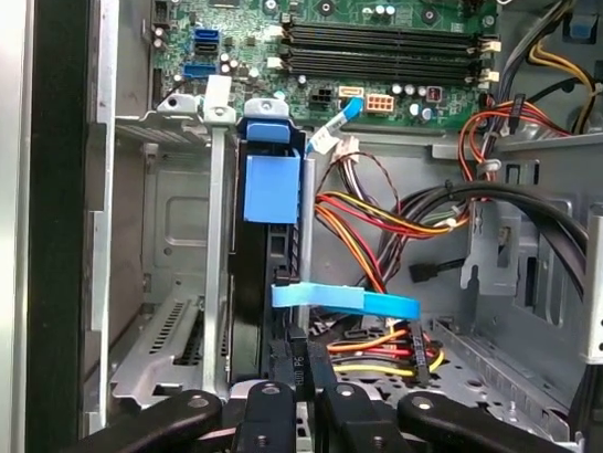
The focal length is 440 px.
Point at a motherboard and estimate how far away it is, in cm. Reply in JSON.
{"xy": [308, 11], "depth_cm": 30.5}
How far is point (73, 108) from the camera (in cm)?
15.0
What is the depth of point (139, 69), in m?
0.277
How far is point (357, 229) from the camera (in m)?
0.320
